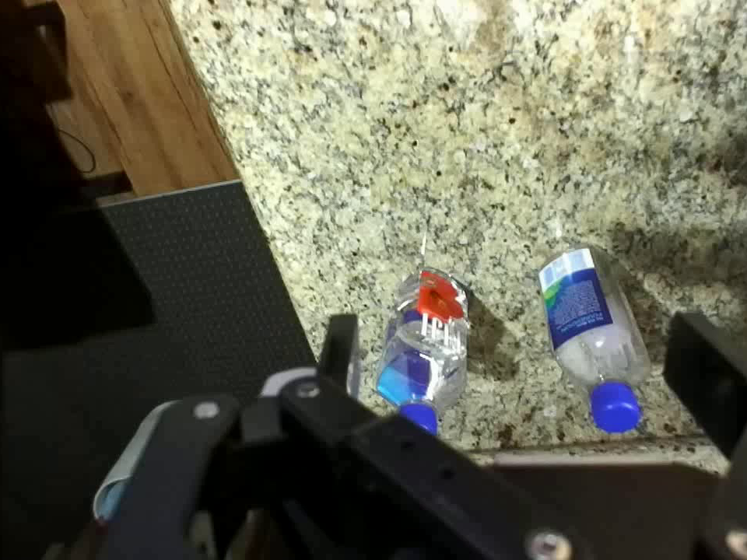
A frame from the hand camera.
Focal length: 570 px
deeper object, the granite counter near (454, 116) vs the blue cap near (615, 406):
granite counter
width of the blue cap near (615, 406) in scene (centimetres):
3.1
